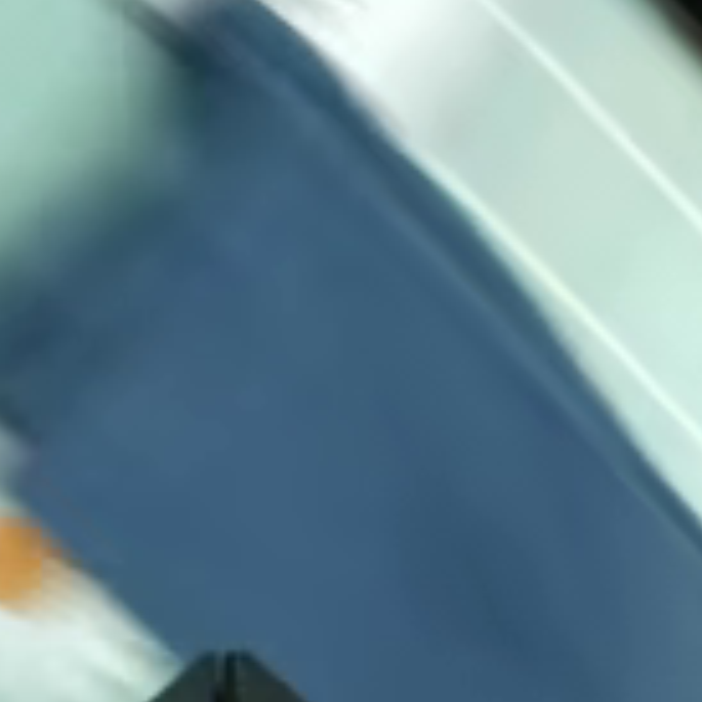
Are the camera and the point at 12,432 separated by more than 100 centimeters? (yes/no) No
What distance is the point at 643,192 from the camera at? 46.9 centimeters
Distance of the point at 458,407 from the lens? 46.3 centimeters
What's the camera depth reading for the point at 648,678? 48.6 centimeters
